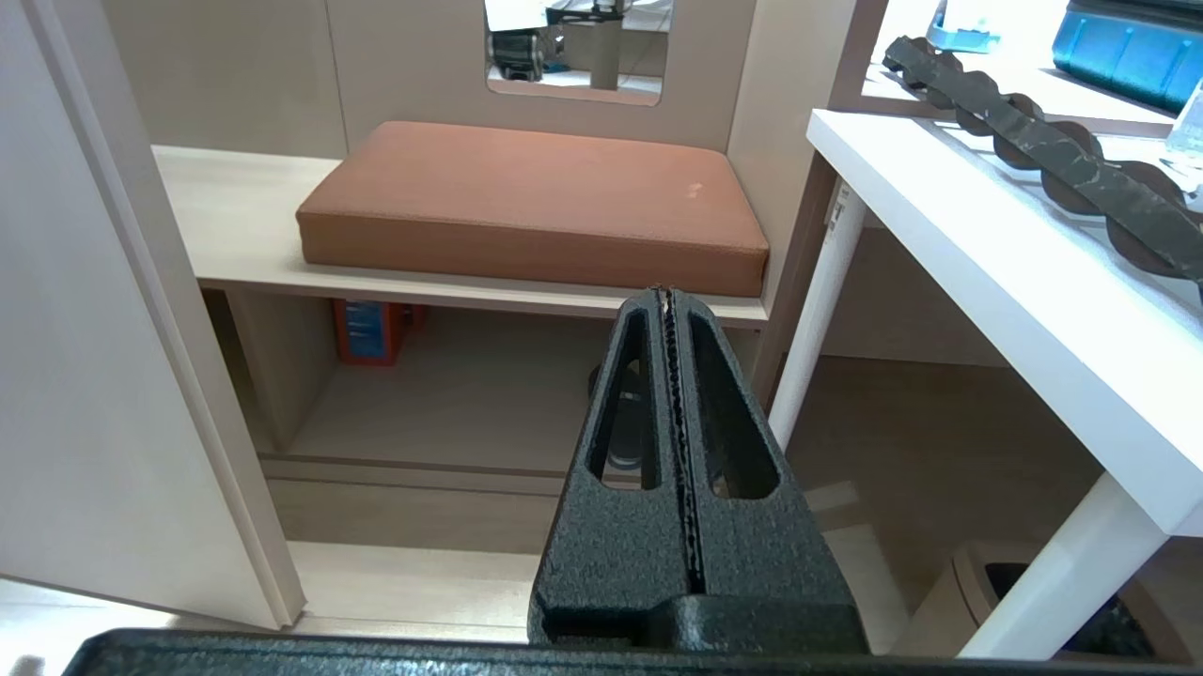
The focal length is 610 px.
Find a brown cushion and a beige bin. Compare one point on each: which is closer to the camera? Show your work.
Brown cushion: pixel (461, 200), depth ~ 92.4 cm
Beige bin: pixel (962, 599), depth ~ 75.5 cm
Depths: 75.5 < 92.4
Answer: beige bin
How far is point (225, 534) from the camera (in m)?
0.76
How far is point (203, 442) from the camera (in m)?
0.67
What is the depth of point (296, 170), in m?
1.20
